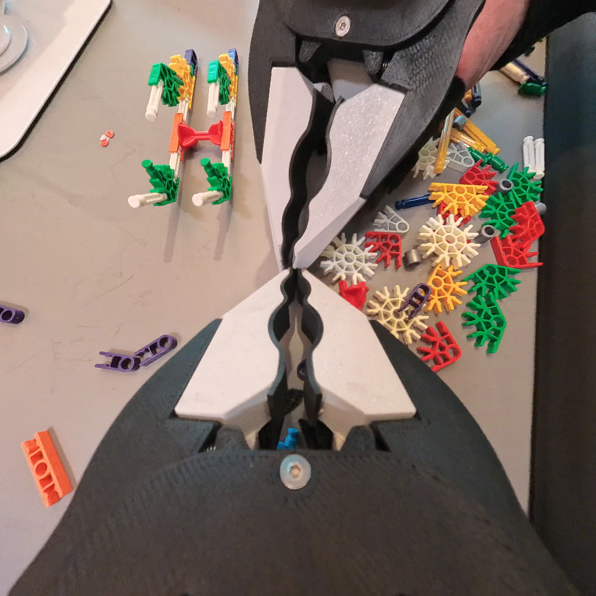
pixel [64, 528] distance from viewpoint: 45 millimetres
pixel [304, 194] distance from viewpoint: 142 millimetres
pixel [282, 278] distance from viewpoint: 121 millimetres
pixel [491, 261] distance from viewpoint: 169 millimetres
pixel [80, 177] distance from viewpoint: 193 millimetres
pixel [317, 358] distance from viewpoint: 79 millimetres
